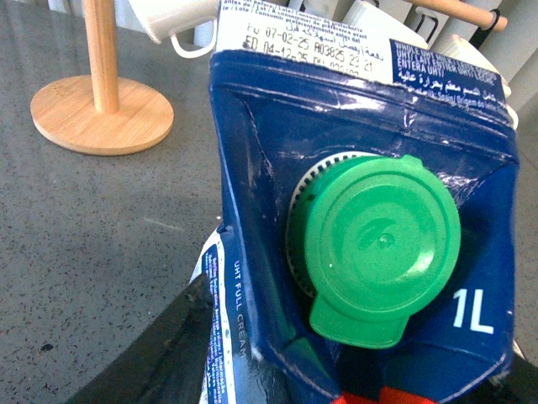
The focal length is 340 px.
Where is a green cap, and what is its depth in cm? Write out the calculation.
Location: (374, 231)
Edges: (372, 157), (377, 347)
Apparent size = √((377 - 372)² + (347 - 157)²) = 190 px
Physical size ≈ 4.1 cm
Depth = focal length × physical size / apparent size = 340 × 4.1 / 190 = 7.3 cm
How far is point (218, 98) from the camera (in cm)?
7.3
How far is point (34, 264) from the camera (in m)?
0.22
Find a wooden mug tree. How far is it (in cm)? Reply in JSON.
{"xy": [102, 114], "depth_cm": 32.5}
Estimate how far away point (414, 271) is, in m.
0.07
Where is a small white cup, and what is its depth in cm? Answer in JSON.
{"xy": [163, 18], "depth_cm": 25.7}
